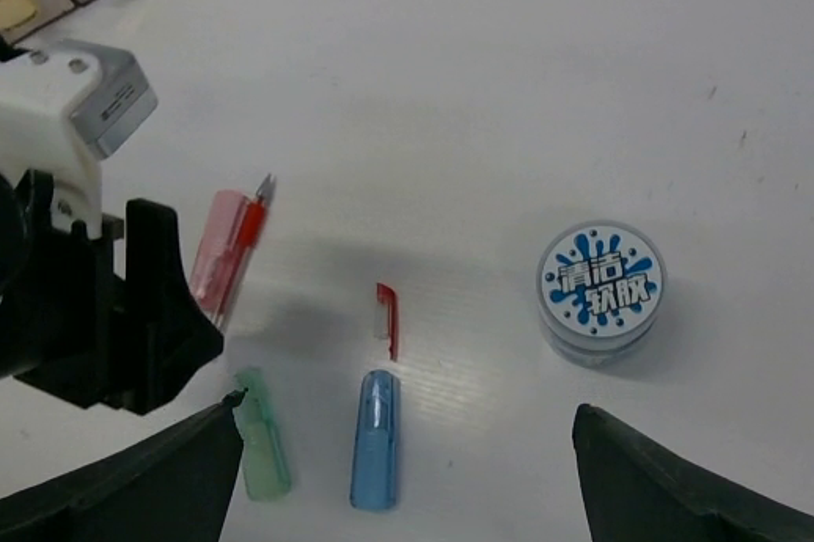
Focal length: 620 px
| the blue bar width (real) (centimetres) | 2.5 |
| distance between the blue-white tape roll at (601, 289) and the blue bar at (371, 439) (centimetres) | 16.0 |
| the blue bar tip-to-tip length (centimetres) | 8.4 |
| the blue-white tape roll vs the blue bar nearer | blue-white tape roll |
